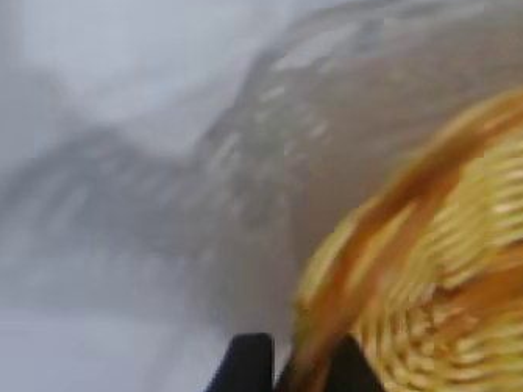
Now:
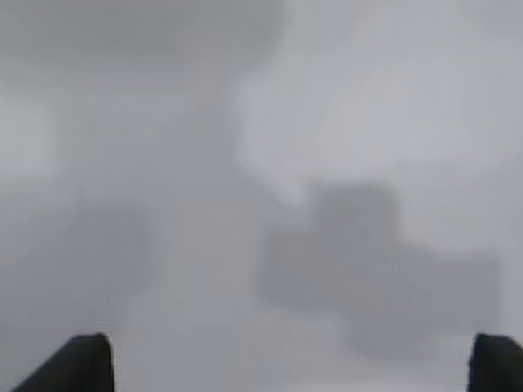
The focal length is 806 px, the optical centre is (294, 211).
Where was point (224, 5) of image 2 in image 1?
out of view
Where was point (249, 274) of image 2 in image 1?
out of view
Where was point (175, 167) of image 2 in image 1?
out of view
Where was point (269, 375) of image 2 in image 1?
out of view
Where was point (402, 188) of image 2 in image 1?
out of view
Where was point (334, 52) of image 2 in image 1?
out of view
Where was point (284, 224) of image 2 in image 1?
out of view
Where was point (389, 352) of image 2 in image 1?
out of view
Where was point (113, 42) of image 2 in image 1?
out of view
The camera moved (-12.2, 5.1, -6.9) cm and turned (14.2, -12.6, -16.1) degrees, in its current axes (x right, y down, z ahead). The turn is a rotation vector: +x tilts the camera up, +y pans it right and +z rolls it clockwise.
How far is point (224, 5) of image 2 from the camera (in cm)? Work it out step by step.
Match in image 1: out of view, so can't triangulate
Depth by eye ≈ 20.9 cm
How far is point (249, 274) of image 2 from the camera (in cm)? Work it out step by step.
Match in image 1: out of view, so can't triangulate
Depth by eye ≈ 22.0 cm
